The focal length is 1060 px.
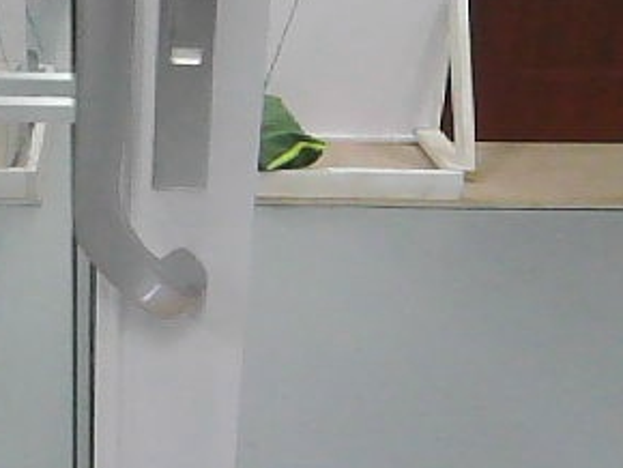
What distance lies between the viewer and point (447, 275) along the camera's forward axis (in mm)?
2509

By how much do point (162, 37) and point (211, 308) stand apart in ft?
0.46

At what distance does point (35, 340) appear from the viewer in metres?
0.56

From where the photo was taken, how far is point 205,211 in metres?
0.52

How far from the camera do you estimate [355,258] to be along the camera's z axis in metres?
2.57

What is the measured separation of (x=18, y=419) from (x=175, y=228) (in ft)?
0.51

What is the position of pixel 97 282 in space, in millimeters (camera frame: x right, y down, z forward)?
(-107, 24, 530)

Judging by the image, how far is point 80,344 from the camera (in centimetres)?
55.2

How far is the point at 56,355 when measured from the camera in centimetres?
56.4

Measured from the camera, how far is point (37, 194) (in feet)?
1.71

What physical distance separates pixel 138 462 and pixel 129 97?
0.719 ft

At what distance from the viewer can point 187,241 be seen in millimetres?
529

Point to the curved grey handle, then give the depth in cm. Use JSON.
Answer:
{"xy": [114, 138], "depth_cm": 45.8}

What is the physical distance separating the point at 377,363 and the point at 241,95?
1.62 meters

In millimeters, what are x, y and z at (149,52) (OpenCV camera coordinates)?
(-74, -84, 489)
